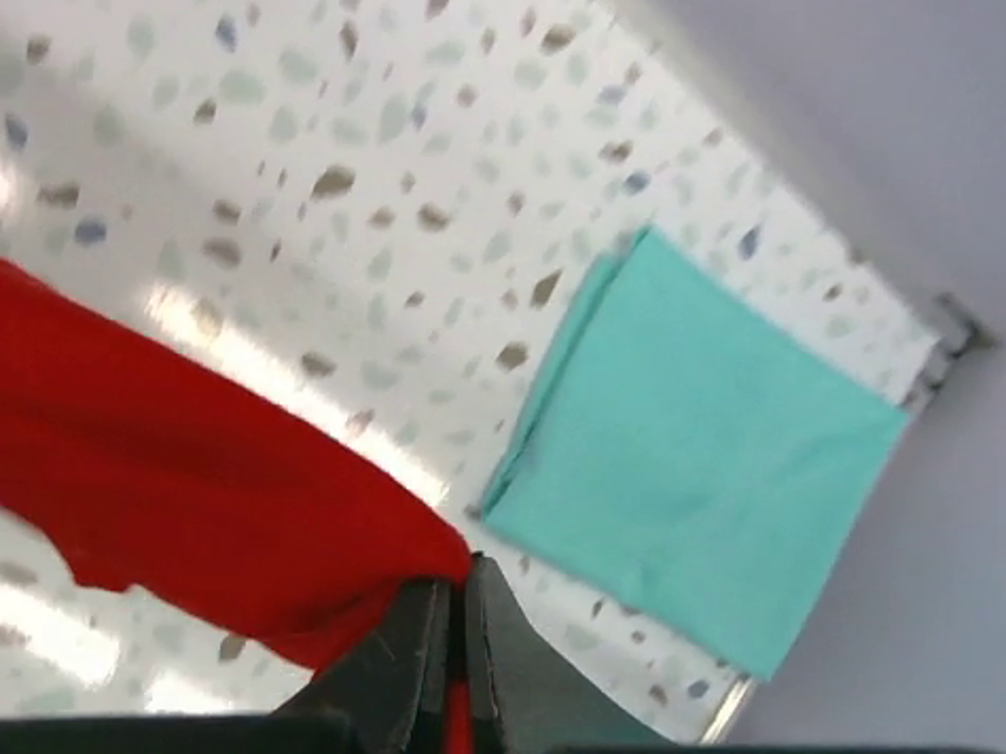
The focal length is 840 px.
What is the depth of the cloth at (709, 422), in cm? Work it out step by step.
True span ≈ 20.2 cm
Opposite edges: (615, 596), (764, 323)
Apparent span = √((764 - 615)² + (596 - 323)²) = 311 px
Depth = focal length × true span / apparent span = 840 × 20.2 / 311 = 54.6 cm
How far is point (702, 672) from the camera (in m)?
0.554
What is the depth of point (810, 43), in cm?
48.6
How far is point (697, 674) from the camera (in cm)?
55.3
